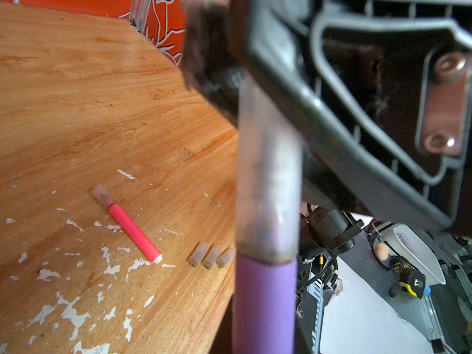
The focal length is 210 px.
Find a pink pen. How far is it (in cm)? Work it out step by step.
Pixel: (143, 242)
Edge pixels: (95, 187), (159, 262)
Size in pixels = sqrt((159 - 95)**2 + (262 - 187)**2) = 99 px
Actual size ~ 13.6 cm
Distance = focal length * actual size / size in pixels = 210 * 13.6 / 99 = 28.8 cm
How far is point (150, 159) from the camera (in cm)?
39.6
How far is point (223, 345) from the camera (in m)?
0.060
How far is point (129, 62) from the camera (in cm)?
52.9
